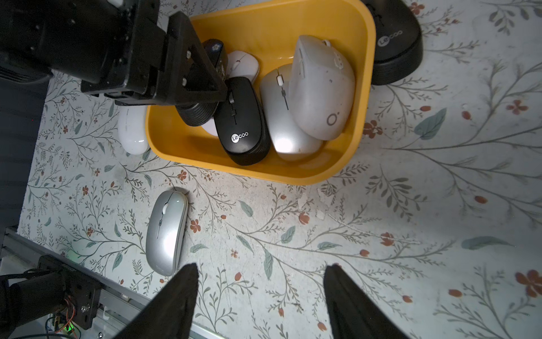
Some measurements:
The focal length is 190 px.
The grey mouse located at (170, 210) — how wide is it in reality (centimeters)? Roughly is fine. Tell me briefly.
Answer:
roughly 5 centimetres
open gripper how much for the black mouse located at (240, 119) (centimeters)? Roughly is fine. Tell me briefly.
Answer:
6 centimetres wide.
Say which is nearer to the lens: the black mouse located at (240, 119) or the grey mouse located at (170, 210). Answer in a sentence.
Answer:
The black mouse sits closer.
